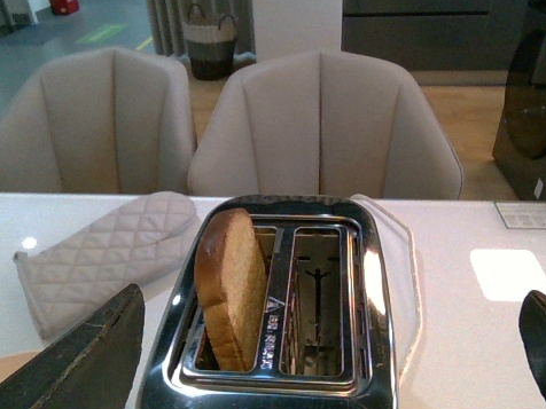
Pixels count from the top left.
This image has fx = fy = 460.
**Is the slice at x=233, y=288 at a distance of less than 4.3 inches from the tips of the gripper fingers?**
No.

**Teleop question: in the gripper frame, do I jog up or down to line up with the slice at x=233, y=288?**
Down.

